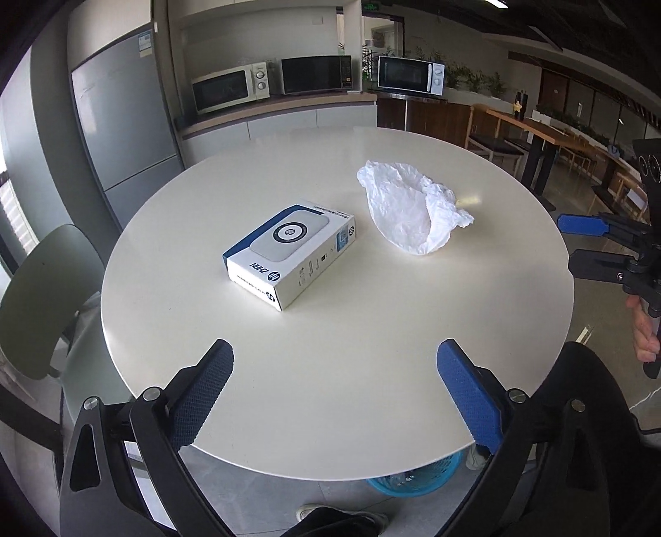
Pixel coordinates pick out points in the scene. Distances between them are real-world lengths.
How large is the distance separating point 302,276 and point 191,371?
5.64 inches

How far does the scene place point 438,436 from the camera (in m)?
0.131

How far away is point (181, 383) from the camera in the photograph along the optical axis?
0.072 m

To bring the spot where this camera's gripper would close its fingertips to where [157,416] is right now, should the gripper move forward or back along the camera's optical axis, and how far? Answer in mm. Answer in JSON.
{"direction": "back", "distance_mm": 76}

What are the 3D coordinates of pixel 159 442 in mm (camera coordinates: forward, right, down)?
(44, -46, 45)

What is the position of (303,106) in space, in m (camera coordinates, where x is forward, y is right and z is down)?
(1.181, -0.174, -0.922)

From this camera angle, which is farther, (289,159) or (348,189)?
(289,159)

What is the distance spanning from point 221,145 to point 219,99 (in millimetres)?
301

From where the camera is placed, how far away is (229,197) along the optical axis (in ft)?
1.221

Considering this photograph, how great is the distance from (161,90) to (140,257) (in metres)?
1.129

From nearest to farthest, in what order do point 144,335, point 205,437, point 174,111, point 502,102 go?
point 205,437
point 144,335
point 174,111
point 502,102

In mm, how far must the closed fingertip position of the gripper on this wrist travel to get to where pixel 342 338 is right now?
63

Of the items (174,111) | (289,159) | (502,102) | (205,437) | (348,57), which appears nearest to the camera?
(205,437)

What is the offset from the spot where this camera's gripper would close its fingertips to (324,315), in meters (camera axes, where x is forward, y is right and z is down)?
(0.076, -0.008, 0.000)

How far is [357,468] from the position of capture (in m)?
0.121

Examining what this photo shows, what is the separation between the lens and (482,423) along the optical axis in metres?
0.063

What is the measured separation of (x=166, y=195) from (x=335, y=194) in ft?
1.152

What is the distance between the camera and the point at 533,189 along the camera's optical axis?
1746 millimetres

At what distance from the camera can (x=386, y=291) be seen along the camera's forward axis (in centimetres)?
22.1

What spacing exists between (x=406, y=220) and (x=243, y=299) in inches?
6.87

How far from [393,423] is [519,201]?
0.406 m

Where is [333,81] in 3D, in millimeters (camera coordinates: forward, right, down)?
(1225, -6, -1164)

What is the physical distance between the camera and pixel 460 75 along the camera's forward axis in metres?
1.796

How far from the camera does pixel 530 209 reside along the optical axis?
321mm

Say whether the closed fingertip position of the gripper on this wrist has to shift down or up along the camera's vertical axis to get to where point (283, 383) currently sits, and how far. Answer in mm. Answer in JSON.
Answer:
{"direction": "down", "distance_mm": 44}

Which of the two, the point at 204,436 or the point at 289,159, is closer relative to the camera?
the point at 204,436
